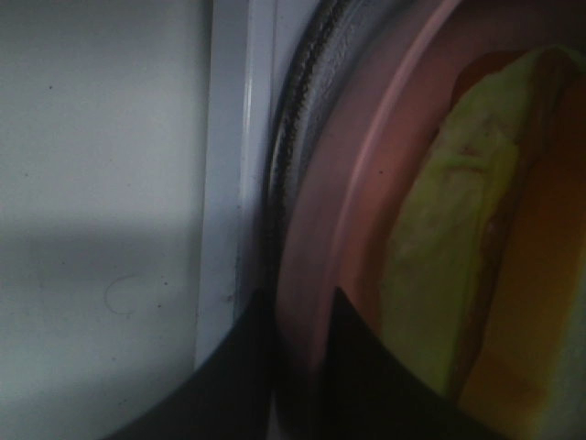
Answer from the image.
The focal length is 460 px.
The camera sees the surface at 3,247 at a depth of 5.6 inches.
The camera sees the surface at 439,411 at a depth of 2.6 inches.
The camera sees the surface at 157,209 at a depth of 6.5 inches.
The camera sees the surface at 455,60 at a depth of 5.3 inches.
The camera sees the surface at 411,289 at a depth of 5.2 inches.
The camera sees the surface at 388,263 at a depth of 5.2 inches.
